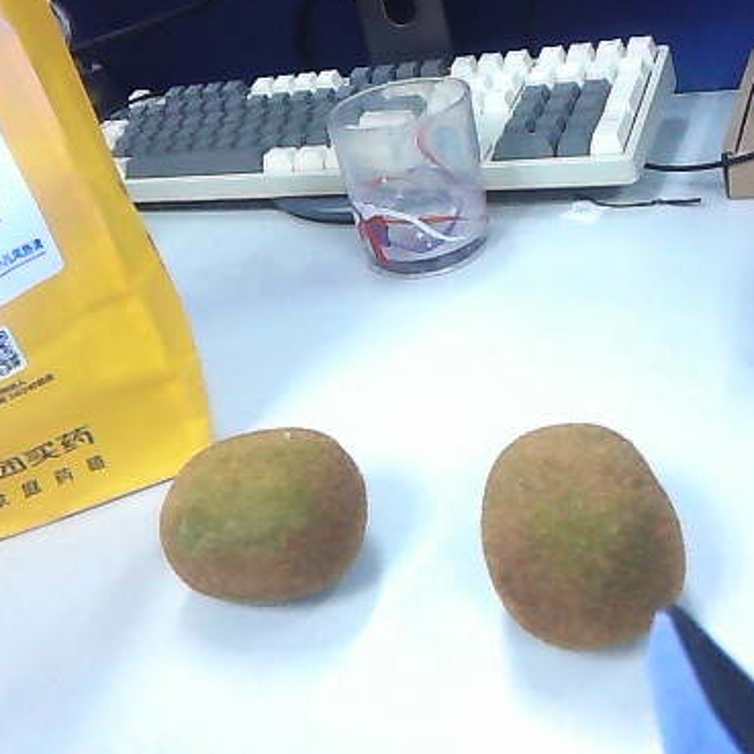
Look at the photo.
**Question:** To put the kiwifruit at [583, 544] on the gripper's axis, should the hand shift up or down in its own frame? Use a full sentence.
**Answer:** In the gripper's own frame, pointing straight at the kiwifruit at [583, 544] requires the gripper to move down.

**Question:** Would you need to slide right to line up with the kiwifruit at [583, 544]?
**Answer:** Yes

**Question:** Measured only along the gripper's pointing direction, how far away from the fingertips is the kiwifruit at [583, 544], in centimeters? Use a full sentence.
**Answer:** The gripper's remaining advance to be level with the kiwifruit at [583, 544] is 12.0 centimeters.

